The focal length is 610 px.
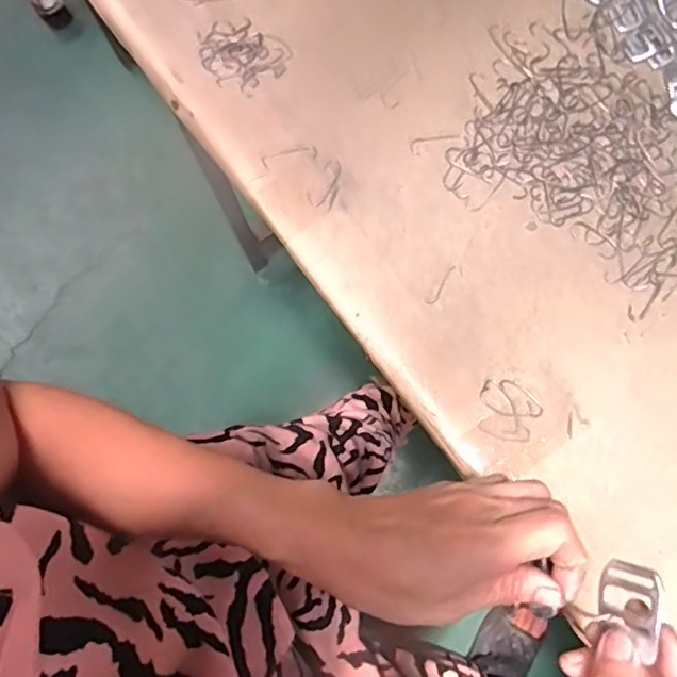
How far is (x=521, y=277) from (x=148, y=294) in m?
0.987

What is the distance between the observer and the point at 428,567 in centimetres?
25.7

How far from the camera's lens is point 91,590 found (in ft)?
0.951

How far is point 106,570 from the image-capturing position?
30.6 cm

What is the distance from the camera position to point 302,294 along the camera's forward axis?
1.224 meters

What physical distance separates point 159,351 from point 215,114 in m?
0.831

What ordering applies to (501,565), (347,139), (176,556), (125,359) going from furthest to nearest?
1. (125,359)
2. (347,139)
3. (176,556)
4. (501,565)

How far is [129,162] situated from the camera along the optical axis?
1.376m

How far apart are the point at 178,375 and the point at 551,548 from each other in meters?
1.065

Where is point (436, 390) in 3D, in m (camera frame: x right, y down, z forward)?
(0.072, 0.038, 0.436)

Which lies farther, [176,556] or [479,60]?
[479,60]

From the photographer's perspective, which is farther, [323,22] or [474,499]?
[323,22]

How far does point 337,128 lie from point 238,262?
2.659 feet

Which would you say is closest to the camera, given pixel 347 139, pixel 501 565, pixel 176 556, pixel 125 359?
pixel 501 565

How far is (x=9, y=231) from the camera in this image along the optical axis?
1345 millimetres

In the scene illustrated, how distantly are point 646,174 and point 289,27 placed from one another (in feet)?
1.037

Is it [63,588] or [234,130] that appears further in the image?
[234,130]

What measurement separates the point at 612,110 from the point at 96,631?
504mm

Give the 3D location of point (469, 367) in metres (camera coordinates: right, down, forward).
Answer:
(0.097, 0.022, 0.442)

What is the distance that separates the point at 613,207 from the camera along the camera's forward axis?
469 millimetres

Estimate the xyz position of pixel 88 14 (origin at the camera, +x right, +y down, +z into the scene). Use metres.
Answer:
(-0.553, -0.722, 1.407)

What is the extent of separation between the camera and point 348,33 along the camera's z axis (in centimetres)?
51.3

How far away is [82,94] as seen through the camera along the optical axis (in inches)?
56.91
